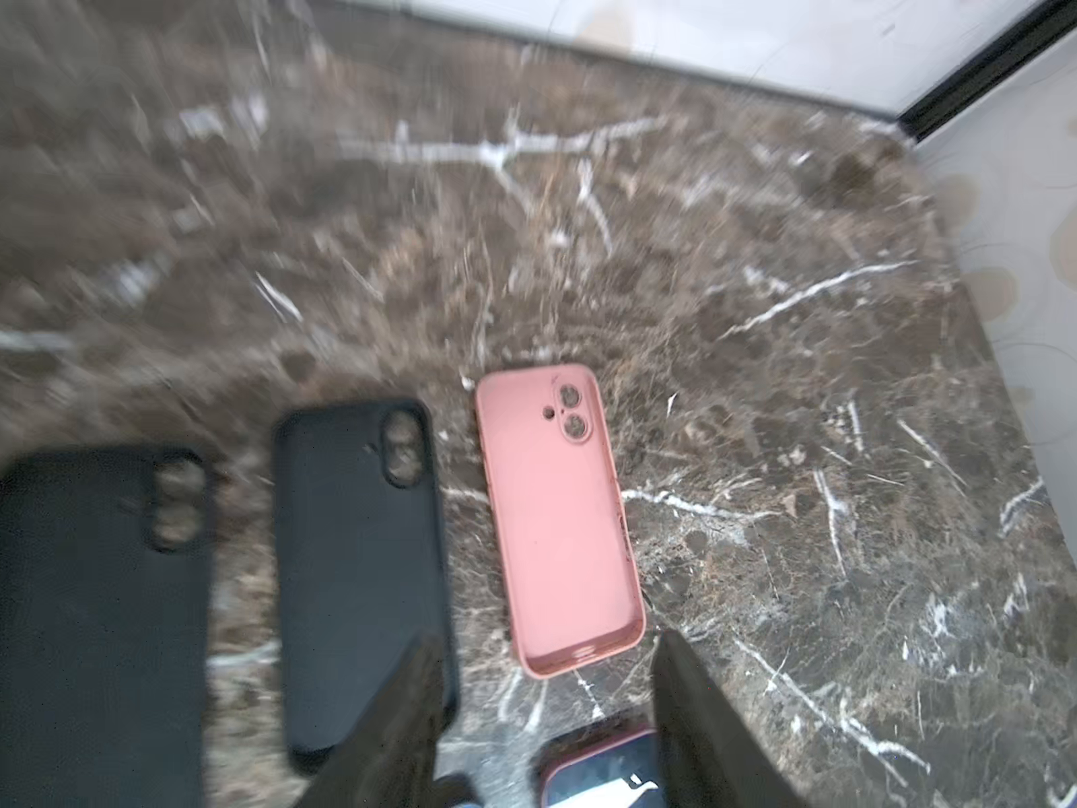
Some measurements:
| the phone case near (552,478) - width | 7.6 cm. |
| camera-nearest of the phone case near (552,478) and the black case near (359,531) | The black case. |
